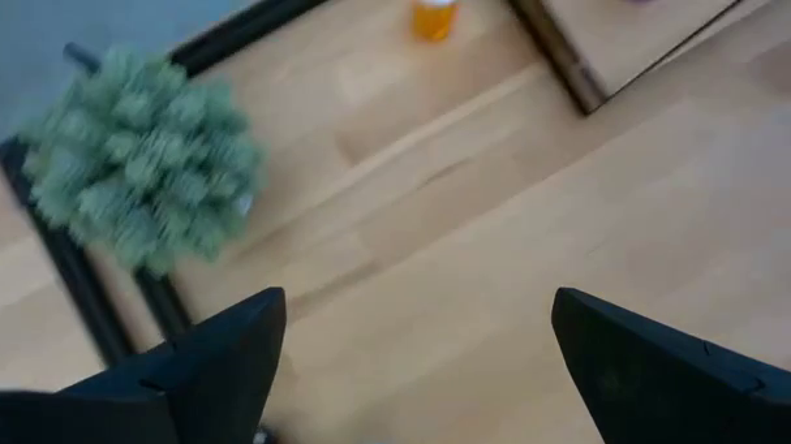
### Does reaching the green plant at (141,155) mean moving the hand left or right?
The green plant at (141,155) is positioned to the gripper's left.

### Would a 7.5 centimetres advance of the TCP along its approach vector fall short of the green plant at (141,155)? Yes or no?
Yes.

